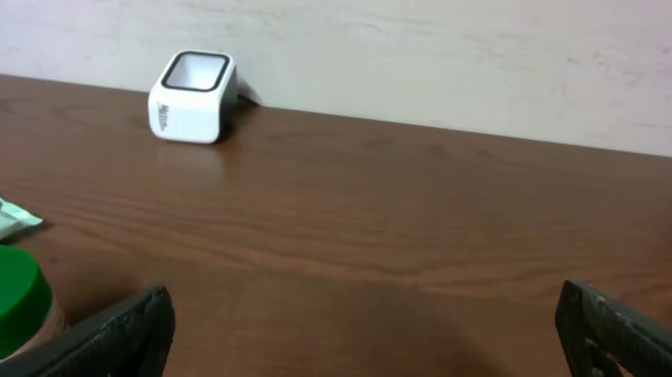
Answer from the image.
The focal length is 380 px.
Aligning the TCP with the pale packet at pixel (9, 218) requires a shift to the left.
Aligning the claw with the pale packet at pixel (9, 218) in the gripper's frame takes 11 inches to the left and 4 inches down.
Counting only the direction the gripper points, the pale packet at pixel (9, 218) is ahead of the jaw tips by 8 inches.
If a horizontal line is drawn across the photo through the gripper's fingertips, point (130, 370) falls below it.
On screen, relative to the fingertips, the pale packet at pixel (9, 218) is higher.
